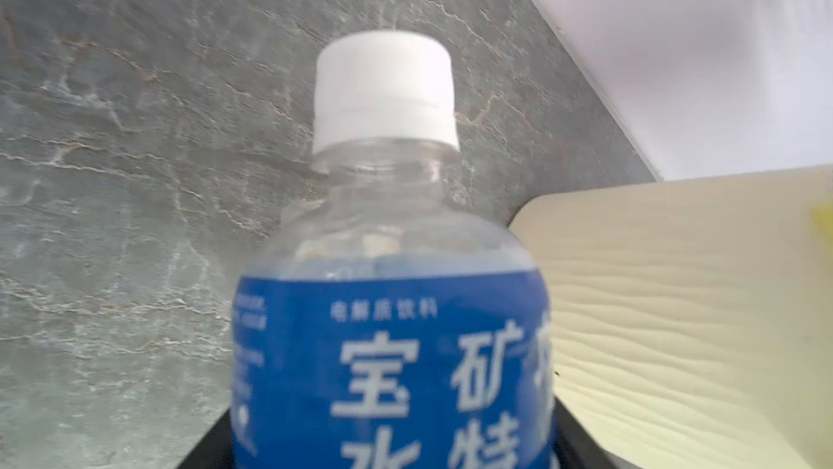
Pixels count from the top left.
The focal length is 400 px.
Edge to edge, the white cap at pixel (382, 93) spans 3.1 cm.
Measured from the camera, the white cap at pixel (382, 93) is 8.3 cm away.
